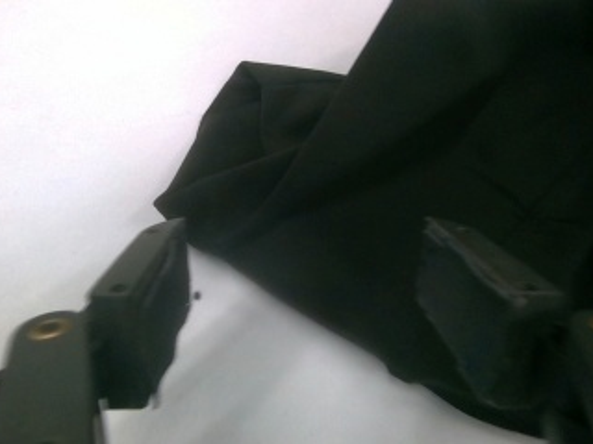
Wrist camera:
**Question:** What depth would a depth sensor at the camera report for the point at (x=353, y=276)? Answer in a sentence.
**Answer:** I'd say 129mm.

**Question:** In this image, is the point at (x=227, y=113) over 400mm away from the camera? Reply YES or NO.
**Answer:** NO.

**Question:** Please determine how far apart the point at (x=41, y=330) and the point at (x=227, y=113) are. Answer in a sentence.
**Answer:** It's about 142mm.

